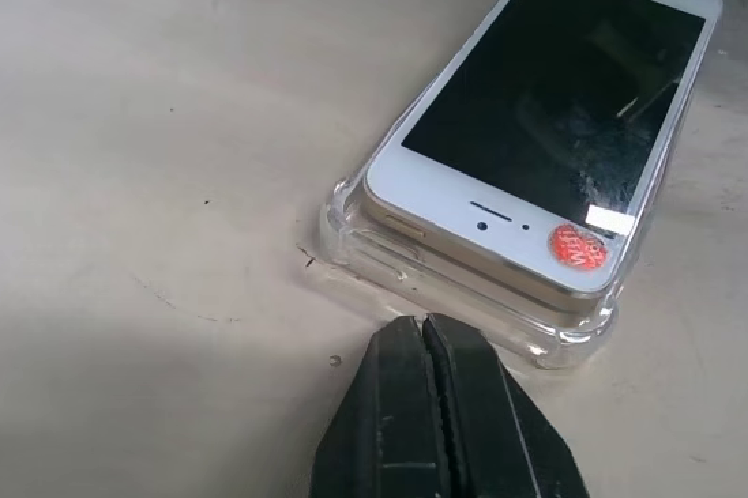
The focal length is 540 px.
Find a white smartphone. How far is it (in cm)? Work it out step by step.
Position in the image: (541, 114)
Edges: (450, 62), (662, 161)
Span in the image = √((662 - 450)² + (161 - 62)²) = 234 px
Actual span ≈ 5.6 cm
Distance from the camera = focal length × actual span / span in the image = 540 × 5.6 / 234 = 12.9 cm
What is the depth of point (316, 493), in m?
0.062
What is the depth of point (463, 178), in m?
0.114
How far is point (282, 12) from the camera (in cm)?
15.0
